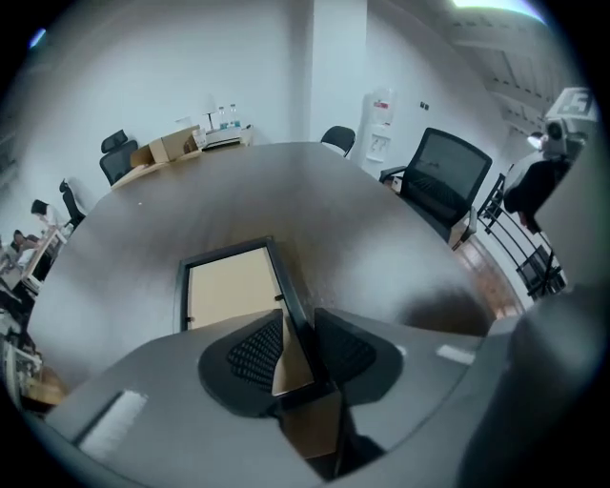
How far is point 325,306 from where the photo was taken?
112mm

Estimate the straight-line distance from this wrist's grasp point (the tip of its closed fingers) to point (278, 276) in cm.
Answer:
4.2

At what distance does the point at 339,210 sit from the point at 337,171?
0.544 feet

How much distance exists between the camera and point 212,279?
12.2 cm

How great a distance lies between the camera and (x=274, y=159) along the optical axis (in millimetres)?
364

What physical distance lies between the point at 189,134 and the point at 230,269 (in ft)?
2.85

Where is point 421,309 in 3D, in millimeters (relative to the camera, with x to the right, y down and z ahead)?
(112, 63, 107)

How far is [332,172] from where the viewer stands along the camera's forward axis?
305 millimetres

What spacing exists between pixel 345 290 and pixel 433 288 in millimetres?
103

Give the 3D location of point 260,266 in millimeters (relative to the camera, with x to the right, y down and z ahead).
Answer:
(-42, 23, 135)

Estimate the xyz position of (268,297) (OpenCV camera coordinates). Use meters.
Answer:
(-0.030, 0.046, 0.115)

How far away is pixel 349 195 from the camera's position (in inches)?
9.32

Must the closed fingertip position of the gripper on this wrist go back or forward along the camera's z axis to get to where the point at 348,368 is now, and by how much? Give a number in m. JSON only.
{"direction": "back", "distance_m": 0.047}

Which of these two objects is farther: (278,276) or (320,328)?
(278,276)

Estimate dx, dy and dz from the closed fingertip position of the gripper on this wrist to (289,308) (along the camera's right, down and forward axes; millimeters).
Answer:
(-20, 0, 0)

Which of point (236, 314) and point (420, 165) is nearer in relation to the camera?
point (236, 314)

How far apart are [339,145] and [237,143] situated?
2.510ft

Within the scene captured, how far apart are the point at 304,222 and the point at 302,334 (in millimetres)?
127

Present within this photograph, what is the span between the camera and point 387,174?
59.0 cm

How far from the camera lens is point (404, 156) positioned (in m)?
1.59

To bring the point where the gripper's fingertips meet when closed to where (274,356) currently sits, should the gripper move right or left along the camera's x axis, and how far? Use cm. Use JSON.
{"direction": "left", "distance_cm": 3.0}

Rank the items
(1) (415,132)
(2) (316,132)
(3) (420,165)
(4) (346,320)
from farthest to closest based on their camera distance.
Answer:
1. (1) (415,132)
2. (2) (316,132)
3. (3) (420,165)
4. (4) (346,320)

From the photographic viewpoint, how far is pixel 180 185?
27.1 cm

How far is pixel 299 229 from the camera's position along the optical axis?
17.4 cm

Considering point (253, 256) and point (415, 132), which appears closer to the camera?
point (253, 256)

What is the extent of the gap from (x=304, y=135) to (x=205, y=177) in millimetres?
1303

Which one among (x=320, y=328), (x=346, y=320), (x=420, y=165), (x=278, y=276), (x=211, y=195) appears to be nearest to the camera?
(x=346, y=320)
